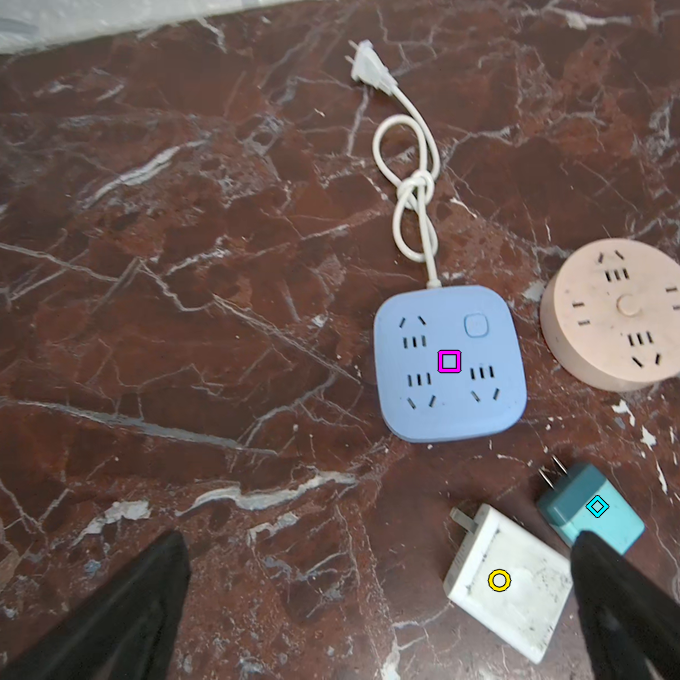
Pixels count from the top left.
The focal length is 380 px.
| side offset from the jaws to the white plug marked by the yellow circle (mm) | right 69 |
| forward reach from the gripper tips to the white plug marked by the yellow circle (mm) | 75 |
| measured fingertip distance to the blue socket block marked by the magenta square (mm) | 175 |
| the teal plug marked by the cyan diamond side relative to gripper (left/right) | right |
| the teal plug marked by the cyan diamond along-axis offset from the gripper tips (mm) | 101 |
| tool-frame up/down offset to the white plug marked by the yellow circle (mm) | down 125 |
